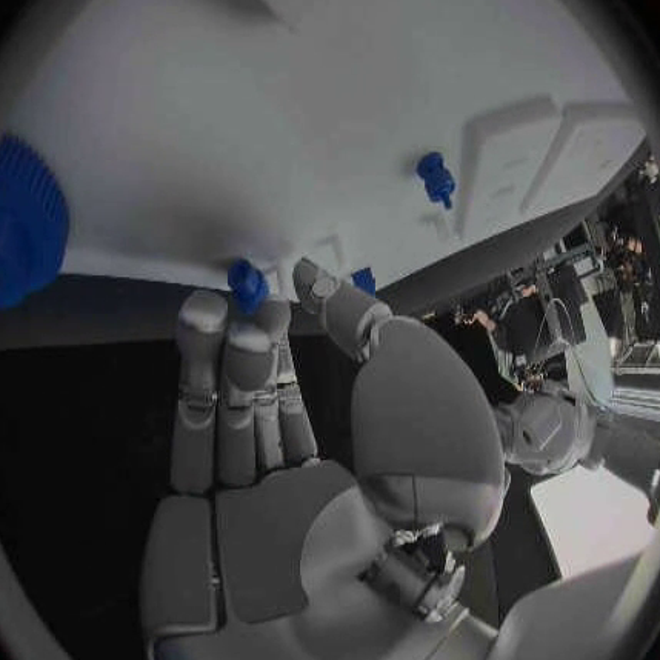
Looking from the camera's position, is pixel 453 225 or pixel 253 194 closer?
pixel 253 194

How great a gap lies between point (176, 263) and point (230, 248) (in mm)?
30

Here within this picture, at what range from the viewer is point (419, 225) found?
0.455 ft

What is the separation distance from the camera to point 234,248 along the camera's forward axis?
101 mm

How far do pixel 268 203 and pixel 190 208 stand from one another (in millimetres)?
34

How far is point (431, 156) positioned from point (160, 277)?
148mm

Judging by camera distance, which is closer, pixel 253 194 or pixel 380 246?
pixel 253 194

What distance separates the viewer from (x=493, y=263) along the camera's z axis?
0.327m

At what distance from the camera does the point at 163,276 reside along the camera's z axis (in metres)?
0.092

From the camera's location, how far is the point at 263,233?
0.328ft

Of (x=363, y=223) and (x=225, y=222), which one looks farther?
(x=363, y=223)

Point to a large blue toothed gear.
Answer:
[13, 220]

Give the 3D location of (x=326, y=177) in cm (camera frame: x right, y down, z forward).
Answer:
(-0.1, -5.3, 8.1)

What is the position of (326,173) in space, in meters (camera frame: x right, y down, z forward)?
(-0.001, -0.053, 0.079)

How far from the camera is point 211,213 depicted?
2.92 inches

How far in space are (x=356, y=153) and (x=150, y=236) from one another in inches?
3.62

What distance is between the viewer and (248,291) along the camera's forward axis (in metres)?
0.101

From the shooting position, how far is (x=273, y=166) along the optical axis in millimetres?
68
